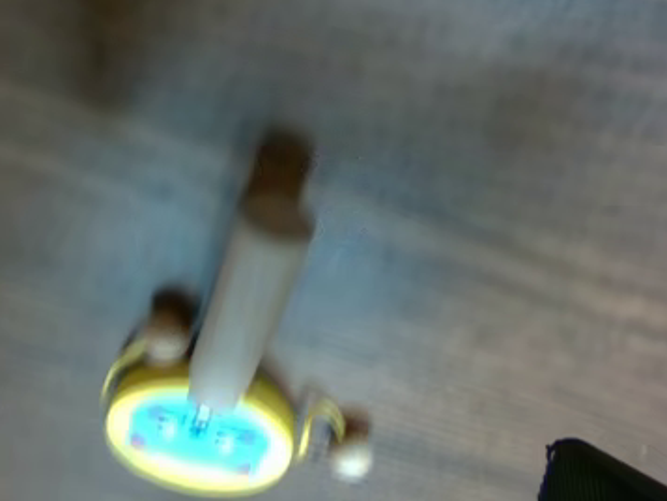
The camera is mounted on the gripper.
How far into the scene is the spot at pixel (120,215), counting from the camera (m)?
around 0.126 metres
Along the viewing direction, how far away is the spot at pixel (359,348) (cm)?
around 15.0 centimetres
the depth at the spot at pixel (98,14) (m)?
around 0.101 metres
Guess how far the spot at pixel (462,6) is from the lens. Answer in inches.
around 4.0 inches
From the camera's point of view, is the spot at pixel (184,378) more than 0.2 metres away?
no
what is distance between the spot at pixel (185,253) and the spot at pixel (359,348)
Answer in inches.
around 1.9 inches
